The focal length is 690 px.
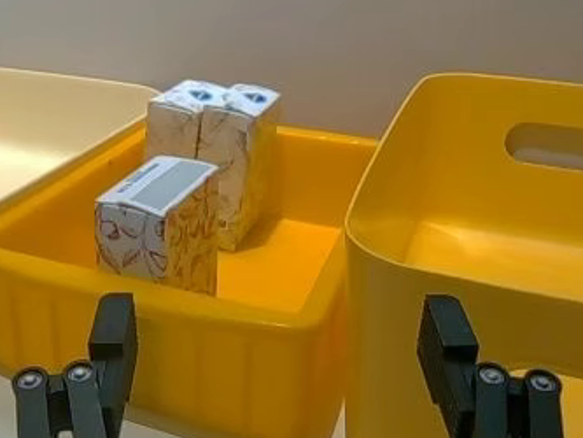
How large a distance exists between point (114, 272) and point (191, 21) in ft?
0.932

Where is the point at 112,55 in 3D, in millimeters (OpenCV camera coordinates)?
(-149, -137, 558)

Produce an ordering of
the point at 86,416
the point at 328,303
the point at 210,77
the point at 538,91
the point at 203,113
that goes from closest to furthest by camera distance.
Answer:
1. the point at 86,416
2. the point at 328,303
3. the point at 203,113
4. the point at 538,91
5. the point at 210,77

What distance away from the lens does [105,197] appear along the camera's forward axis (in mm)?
295

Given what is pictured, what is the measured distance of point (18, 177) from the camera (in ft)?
1.862

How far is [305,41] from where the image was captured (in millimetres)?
507

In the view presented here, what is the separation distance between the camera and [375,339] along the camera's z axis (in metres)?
0.250

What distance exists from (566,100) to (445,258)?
5.23 inches

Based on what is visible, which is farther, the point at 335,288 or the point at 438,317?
the point at 335,288

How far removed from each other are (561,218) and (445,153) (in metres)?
0.092

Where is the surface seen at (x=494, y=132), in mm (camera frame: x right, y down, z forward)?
(141, -61, 489)

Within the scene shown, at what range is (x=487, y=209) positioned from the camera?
20.06 inches

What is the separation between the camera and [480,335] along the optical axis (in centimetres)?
22.9

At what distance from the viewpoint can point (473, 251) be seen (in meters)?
0.498

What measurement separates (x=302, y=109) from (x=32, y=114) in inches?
9.71

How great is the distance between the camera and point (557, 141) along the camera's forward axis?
48.6cm

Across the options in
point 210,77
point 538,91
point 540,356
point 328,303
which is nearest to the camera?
point 540,356

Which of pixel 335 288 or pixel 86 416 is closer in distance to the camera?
pixel 86 416

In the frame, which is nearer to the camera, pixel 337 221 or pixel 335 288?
pixel 335 288

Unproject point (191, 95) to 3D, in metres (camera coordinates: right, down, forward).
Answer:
(-0.066, -0.082, 0.448)

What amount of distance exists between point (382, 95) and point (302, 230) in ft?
0.378

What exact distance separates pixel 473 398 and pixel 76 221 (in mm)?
302

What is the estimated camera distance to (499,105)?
0.482 meters
